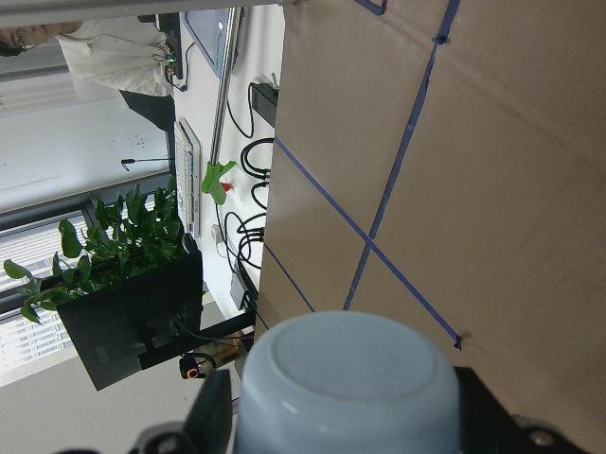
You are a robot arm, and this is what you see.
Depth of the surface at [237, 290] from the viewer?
125.3 cm
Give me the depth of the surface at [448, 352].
48.5 cm
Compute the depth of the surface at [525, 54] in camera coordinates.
31.3 cm
